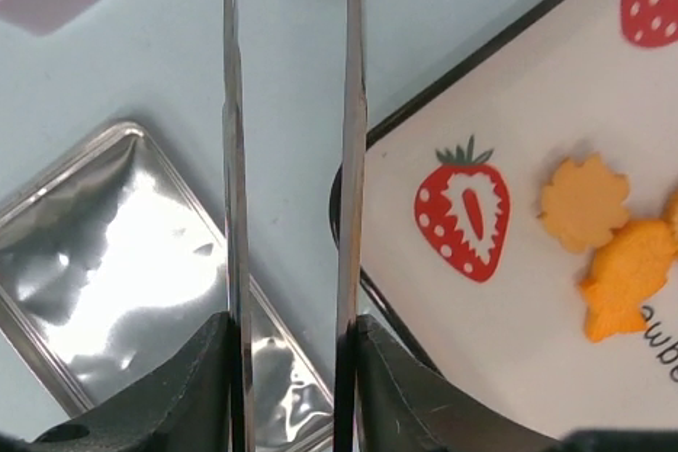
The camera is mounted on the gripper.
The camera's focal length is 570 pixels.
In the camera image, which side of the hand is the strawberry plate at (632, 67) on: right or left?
right
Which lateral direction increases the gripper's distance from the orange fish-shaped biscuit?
left
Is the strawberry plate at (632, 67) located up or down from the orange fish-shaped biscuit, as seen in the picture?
up
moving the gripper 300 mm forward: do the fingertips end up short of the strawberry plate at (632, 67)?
No
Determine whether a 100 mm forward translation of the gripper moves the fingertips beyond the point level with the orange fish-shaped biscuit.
Yes
